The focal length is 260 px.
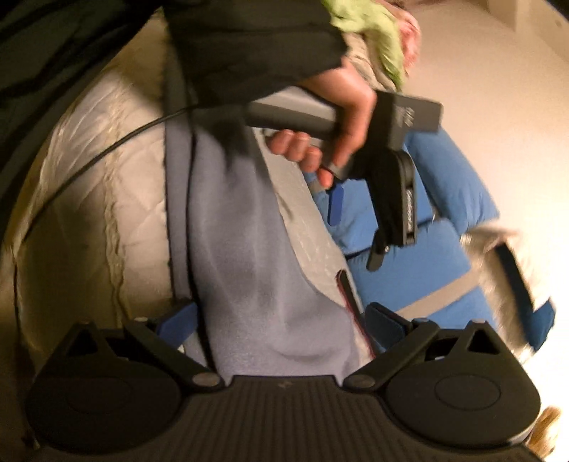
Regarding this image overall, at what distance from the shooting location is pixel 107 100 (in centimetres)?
17.1

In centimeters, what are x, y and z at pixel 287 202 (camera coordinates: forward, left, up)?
(42.8, -0.8, 6.3)

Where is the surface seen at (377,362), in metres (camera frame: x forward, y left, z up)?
(0.064, -0.026, -0.034)

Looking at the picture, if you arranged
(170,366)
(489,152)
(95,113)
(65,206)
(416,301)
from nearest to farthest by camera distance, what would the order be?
(170,366) < (65,206) < (95,113) < (416,301) < (489,152)

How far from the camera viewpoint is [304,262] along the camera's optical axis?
1.301ft

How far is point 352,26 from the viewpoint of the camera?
59.1 centimetres

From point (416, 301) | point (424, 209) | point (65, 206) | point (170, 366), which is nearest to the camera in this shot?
point (170, 366)

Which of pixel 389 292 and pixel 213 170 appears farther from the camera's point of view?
pixel 389 292

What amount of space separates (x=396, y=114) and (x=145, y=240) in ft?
0.696

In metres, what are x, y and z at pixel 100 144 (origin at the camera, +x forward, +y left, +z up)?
(0.151, 0.135, 0.071)

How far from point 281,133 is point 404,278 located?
0.497 meters

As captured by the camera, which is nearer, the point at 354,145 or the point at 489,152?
the point at 354,145

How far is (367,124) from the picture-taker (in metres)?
0.194

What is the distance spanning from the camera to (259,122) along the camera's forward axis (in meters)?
0.186

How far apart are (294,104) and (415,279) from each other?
522mm

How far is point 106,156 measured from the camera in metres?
0.149

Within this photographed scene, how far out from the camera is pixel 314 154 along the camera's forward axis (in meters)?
0.217

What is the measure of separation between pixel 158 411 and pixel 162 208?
15.2cm

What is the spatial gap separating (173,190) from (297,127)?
0.349 ft

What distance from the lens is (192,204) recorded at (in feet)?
0.590

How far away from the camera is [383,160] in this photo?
0.212 meters

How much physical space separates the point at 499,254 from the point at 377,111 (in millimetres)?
716

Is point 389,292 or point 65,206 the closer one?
point 65,206
